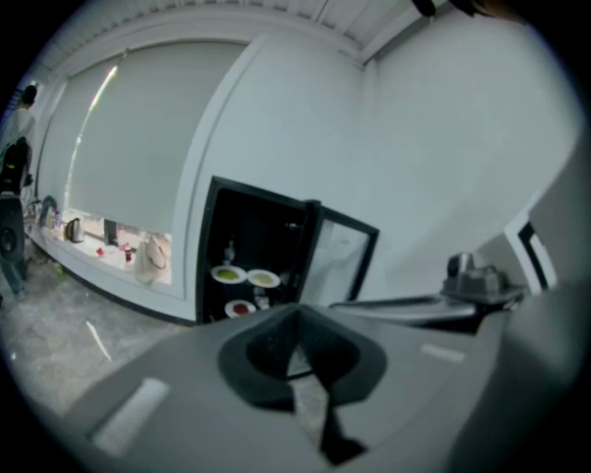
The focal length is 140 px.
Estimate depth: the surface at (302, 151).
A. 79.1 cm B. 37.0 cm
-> A
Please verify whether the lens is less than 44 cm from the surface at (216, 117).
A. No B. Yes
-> A
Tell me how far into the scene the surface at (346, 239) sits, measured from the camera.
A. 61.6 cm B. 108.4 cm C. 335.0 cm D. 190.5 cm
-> A
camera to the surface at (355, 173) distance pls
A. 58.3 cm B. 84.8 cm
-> B
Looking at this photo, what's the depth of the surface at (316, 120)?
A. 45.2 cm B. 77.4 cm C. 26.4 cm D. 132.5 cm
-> B
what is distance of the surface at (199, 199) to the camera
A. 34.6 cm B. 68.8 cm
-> B
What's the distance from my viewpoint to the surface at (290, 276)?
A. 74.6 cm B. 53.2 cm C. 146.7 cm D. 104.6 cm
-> B
